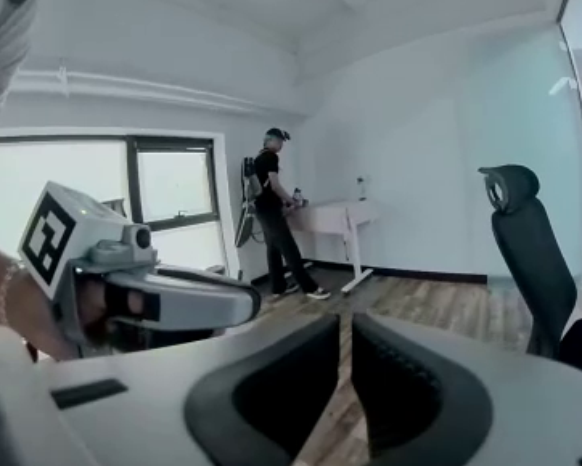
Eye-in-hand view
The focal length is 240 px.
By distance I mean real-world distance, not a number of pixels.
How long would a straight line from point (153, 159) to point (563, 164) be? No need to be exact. ~3.9m
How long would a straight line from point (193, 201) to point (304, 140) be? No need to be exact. ~1.6m
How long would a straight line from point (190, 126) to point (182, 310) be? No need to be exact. ~2.8m
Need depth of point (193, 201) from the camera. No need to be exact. ~2.9m
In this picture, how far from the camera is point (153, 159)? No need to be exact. ~2.5m
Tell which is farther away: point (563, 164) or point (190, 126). point (190, 126)
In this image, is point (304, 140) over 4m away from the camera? nope
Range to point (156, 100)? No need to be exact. ~2.1m
